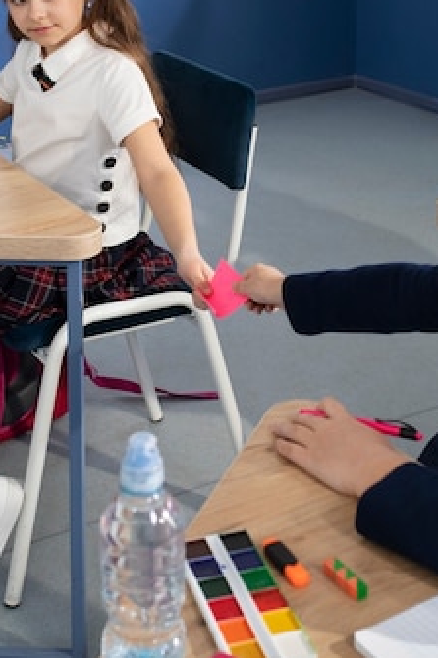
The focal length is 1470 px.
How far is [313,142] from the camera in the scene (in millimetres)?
5013

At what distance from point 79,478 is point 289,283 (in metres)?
0.65

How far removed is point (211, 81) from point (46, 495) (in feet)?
2.69

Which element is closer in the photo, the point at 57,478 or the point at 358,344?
the point at 57,478

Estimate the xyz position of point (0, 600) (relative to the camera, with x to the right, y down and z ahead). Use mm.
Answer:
(-353, 439, 2390)

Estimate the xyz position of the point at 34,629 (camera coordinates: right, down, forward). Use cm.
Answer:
(-29, 47, 231)

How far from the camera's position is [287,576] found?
1162 mm

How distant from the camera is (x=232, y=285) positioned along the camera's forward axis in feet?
5.58

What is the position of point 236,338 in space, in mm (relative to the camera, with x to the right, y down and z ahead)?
(41, 23, 3418)

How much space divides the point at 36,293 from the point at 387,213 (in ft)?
6.96

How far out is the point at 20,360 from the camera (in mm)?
2854

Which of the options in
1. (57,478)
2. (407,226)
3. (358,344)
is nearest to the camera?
(57,478)

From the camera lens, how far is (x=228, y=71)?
543 cm

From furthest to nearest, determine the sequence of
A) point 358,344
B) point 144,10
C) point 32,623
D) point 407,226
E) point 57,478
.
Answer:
1. point 144,10
2. point 407,226
3. point 358,344
4. point 57,478
5. point 32,623

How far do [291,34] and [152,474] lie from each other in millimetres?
4664

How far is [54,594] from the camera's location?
2405 mm

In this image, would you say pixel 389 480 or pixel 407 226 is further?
pixel 407 226

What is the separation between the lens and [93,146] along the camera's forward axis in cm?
239

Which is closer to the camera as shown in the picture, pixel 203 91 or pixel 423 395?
pixel 203 91

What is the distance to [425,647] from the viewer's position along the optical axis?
108 centimetres

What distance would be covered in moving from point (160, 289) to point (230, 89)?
1.17ft

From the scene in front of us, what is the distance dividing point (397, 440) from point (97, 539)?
2.19 ft

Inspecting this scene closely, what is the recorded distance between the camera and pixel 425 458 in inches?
98.7
